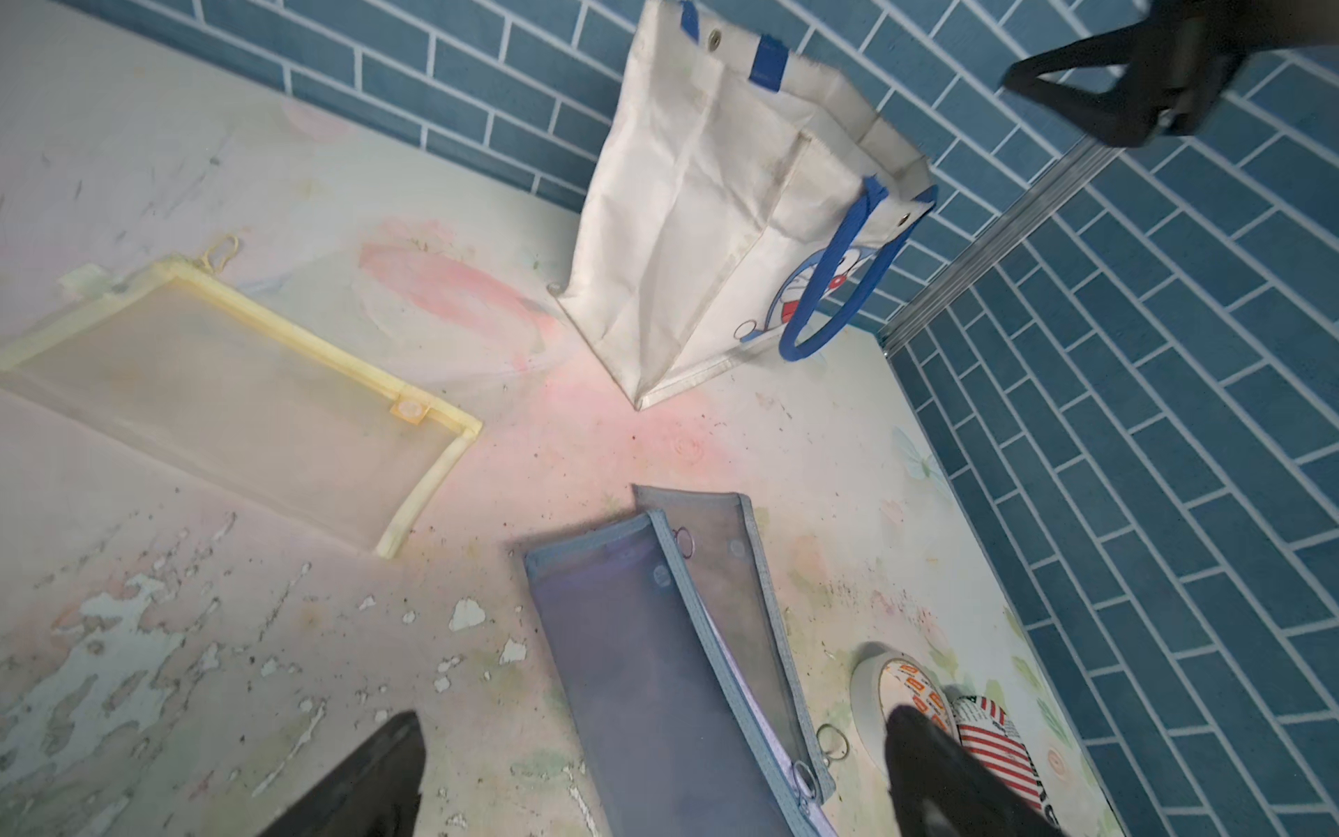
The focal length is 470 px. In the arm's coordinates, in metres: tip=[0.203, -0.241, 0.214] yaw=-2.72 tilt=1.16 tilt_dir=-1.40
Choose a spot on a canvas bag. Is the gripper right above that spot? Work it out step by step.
Canvas bag: at (760, 187)
Where the gripper would land: (454, 775)
Offset right in the image ≈ 0.090 m
Offset up in the image ≈ 0.307 m
Image right, in the arm's axes = (cos(yaw), sin(yaw)) = (cos(-2.72), sin(-2.72)) = (-0.912, -0.409)
Image up, in the arm's axes = (-sin(yaw), cos(yaw)) = (0.409, -0.912)
Move = offset right × image right + offset up × image up = 0.090 × (-0.912, -0.409) + 0.307 × (0.409, -0.912) = (0.043, -0.317) m
Goal = tip + move = (0.203, -0.241) + (0.043, -0.317) = (0.246, -0.558) m
Distance to move = √(0.043² + (-0.317)²) = 0.320 m
Lined up (within 0.02 m)? 0.320 ≥ 0.02, so no
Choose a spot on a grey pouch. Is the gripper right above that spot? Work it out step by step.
Grey pouch: at (685, 771)
Where the gripper would land: (454, 775)
Offset right in the image ≈ 0.140 m
Offset up in the image ≈ 0.005 m
Image right, in the arm's axes = (cos(yaw), sin(yaw)) = (cos(-2.72), sin(-2.72)) = (-0.912, -0.409)
Image up, in the arm's axes = (-sin(yaw), cos(yaw)) = (0.409, -0.912)
Move = offset right × image right + offset up × image up = 0.140 × (-0.912, -0.409) + 0.005 × (0.409, -0.912) = (-0.126, -0.062) m
Goal = tip + move = (0.203, -0.241) + (-0.126, -0.062) = (0.077, -0.303) m
Distance to move = √((-0.126)² + (-0.062)²) = 0.140 m
Lined up (within 0.02 m)? 0.140 ≥ 0.02, so no
